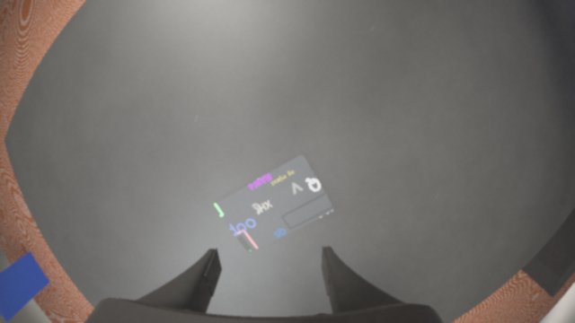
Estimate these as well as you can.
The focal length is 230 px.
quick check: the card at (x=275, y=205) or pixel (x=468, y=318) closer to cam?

the card at (x=275, y=205)

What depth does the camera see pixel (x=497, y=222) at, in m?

about 0.188 m

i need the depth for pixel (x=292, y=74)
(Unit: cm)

about 16.1 cm

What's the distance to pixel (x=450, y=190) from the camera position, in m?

about 0.179 m

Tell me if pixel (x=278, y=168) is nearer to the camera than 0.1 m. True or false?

false

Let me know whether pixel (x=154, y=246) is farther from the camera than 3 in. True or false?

true

